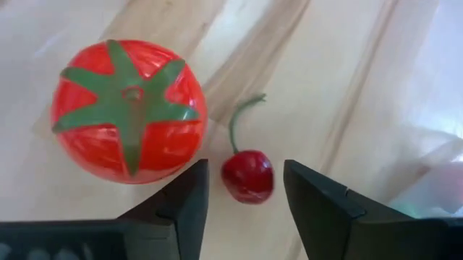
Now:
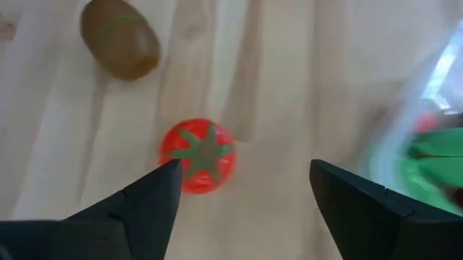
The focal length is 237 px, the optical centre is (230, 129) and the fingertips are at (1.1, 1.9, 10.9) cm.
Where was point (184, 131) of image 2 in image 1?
[120, 51]
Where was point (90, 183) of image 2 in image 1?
out of view
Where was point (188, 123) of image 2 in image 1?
[135, 42]
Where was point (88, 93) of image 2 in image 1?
out of view
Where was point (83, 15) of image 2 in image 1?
out of view
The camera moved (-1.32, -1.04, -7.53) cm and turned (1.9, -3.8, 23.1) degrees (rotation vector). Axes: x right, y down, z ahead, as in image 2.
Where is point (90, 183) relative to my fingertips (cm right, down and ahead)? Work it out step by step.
Same point in image 1: out of view, so can't triangulate
Estimated depth ≈ 18.8 cm
Right of the camera = (x - centre x) · depth / focal length = (90 - 230) · 18.8 / 237 = -11.1 cm
Down from the camera = (y - centre y) · depth / focal length = (183 - 129) · 18.8 / 237 = 4.3 cm
Offset = (right, down, depth) - fingertips = (-11.1, 4.3, 18.8) - (1.1, 1.9, 10.9) = (-12.2, 2.4, 7.9) cm
Would closing now pinch that exact spot? no
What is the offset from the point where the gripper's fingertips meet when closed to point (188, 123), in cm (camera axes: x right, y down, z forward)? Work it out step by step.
Same point in image 1: (135, 42)
Lens distortion: small
Without the rotation = (135, 42) rotated by (-1.9, 3.8, -23.1) degrees = (129, 92)
Parallax in x = 129 - 188 = -59 px
Pixels from centre = 129 - 230 = -101 px
Depth = (focal length · move right - pixels from centre · move ahead) / parallax = (237 · (-1.32) - (-101) · (-7.53)) / (-59) = (-312.84 - 760.53) / (-59) = -1073.37 / (-59) = 18.2 cm
Right of the camera = (x - centre x) · depth / focal length = (188 - 230) · 18.2 / 237 = -3.2 cm
Down from the camera = (y - centre y) · depth / focal length = (123 - 129) · 18.2 / 237 = -0.5 cm
Offset = (right, down, depth) - fingertips = (-3.2, -0.5, 18.2) - (1.1, 1.9, 10.9) = (-4.3, -2.4, 7.3) cm
Would closing now pinch that exact spot? no
